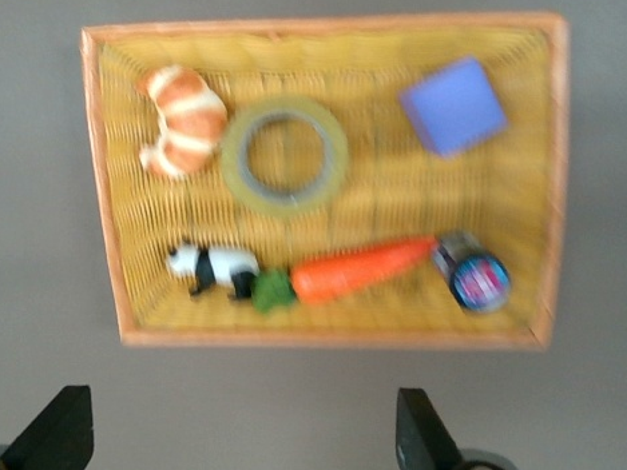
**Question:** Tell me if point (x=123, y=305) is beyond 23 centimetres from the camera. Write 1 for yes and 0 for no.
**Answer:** 1

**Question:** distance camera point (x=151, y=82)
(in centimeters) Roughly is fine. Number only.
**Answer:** 45

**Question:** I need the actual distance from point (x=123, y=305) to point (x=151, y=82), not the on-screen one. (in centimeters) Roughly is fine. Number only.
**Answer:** 21

